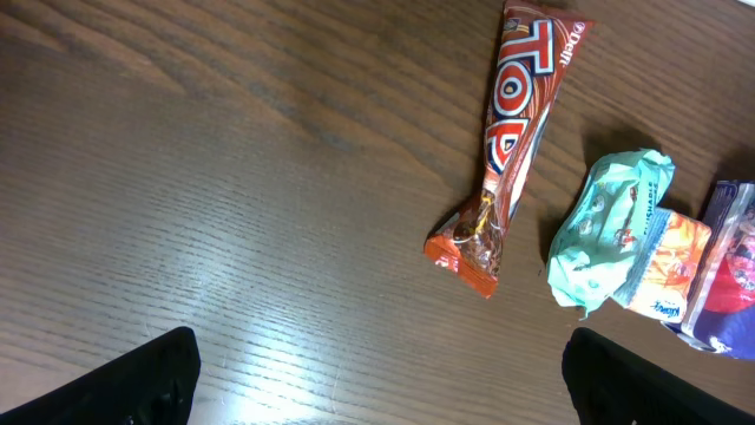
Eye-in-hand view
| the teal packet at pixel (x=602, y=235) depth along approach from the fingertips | 0.14 m |
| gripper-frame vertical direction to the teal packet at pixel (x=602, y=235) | down |
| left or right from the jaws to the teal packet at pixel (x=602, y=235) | right |
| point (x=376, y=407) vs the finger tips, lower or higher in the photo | lower |
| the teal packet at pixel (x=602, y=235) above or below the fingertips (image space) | above |
